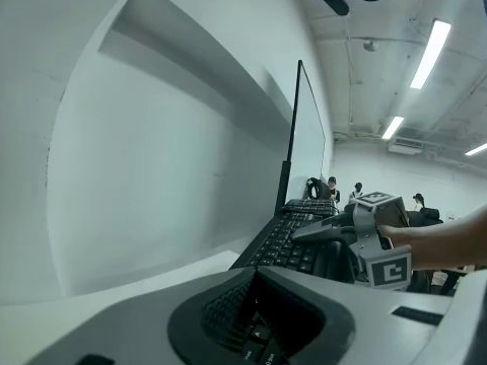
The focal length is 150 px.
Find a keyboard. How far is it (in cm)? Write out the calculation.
Location: (323, 207)
Endpoints: (282, 208), (335, 208)
Size in pixels = 335 - 282 = 53 px
Actual size ~ 13.7 cm
Distance = focal length * actual size / size in pixels = 150 * 13.7 / 53 = 38.8 cm
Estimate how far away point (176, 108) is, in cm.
46.5
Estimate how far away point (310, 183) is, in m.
1.10
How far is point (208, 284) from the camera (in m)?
0.08
